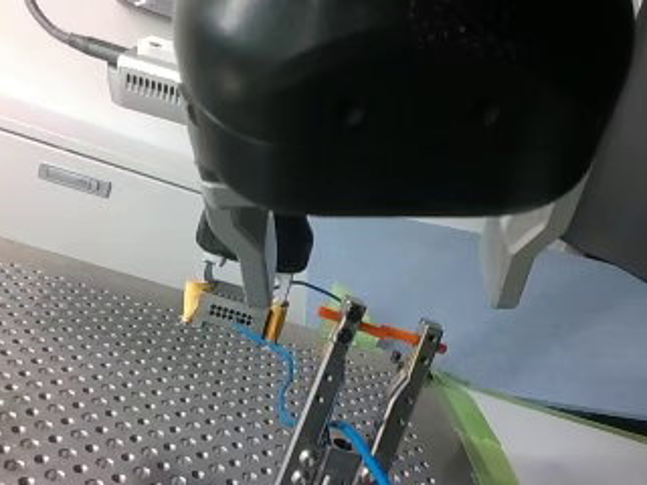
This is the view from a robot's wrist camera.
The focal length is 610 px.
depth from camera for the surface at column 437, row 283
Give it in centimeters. It's roughly 93.0 cm from the lens.
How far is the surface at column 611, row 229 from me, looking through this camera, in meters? The camera is 1.130 m from the surface at column 611, row 229.
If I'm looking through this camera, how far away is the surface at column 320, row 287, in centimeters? Somewhere near 77.6 cm.
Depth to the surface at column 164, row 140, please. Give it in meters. That's 1.067 m.
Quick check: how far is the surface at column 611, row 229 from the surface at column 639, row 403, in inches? It's about 18.3 in.
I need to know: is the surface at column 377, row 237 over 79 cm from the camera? Yep
